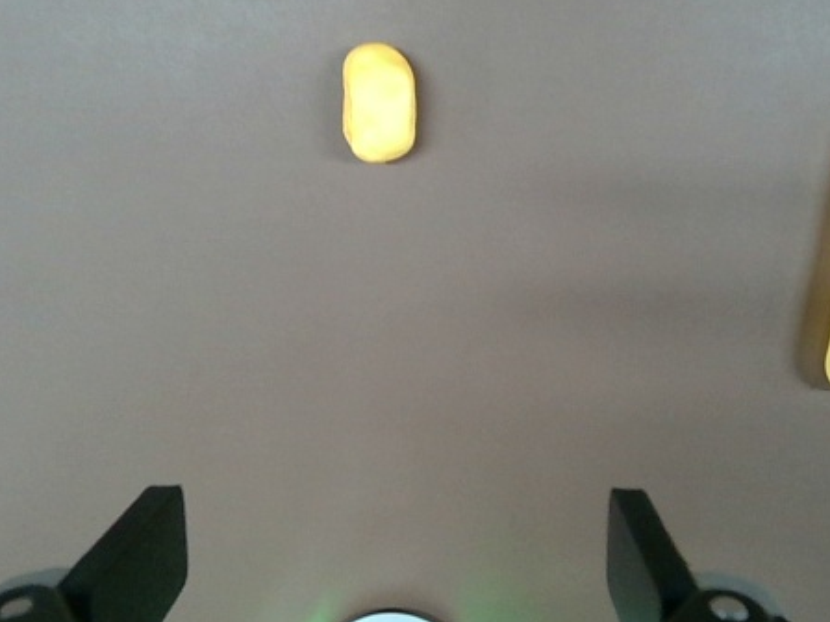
- Does the end effector need a leftward or rightward shift to align with the potato?
- left
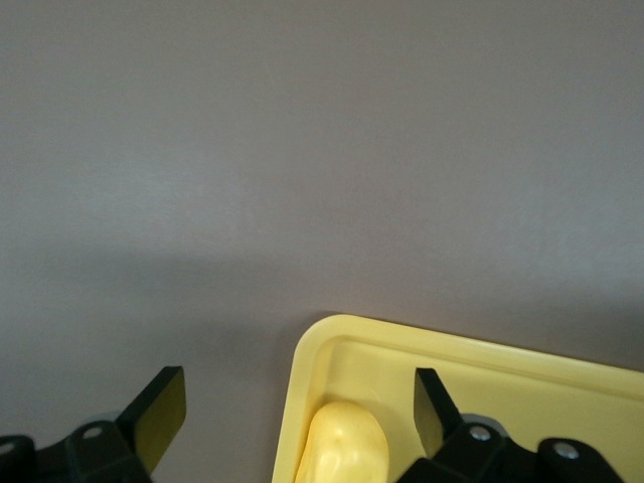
- Does the end effector need a leftward or rightward shift to align with the potato?
- right
